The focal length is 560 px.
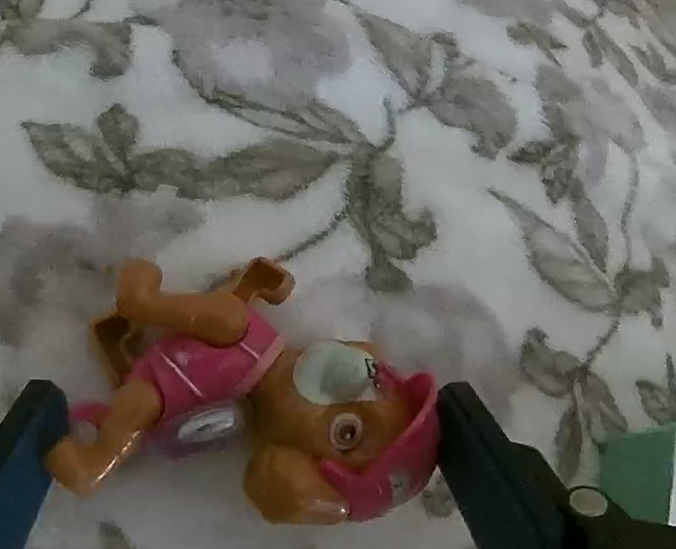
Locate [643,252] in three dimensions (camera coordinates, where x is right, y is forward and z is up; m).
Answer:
(0.124, 0.201, 0.007)

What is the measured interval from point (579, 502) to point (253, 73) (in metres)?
0.134

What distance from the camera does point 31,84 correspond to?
0.411 ft

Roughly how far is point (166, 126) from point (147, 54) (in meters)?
0.024

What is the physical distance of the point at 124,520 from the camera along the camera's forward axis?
108mm

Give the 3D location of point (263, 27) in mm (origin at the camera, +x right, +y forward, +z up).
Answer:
(-21, 155, 74)

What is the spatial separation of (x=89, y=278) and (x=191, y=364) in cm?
3.8

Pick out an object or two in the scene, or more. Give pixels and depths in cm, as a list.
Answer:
- floral bedspread (64,54): 13.1 cm

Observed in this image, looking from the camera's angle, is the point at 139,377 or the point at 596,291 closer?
the point at 139,377

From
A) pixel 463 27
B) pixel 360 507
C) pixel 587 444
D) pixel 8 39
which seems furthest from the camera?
pixel 463 27

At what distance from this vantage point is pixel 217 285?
13.3 centimetres

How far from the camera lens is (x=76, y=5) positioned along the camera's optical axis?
0.456ft

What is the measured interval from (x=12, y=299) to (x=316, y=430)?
7.4 centimetres

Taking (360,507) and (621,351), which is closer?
(360,507)

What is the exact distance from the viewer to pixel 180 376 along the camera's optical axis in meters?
0.102

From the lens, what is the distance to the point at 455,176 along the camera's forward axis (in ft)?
0.560

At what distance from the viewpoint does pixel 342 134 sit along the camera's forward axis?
0.518 ft

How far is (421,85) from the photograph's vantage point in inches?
6.68
